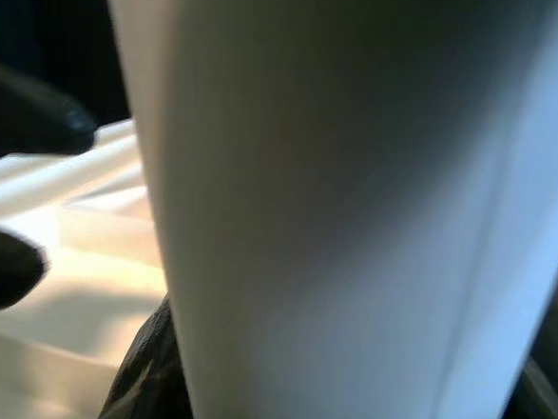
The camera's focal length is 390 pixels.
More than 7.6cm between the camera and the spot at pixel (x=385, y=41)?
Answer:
no
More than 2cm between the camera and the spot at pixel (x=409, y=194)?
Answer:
yes
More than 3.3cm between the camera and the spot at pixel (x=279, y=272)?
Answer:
yes
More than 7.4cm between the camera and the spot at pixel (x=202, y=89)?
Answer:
no
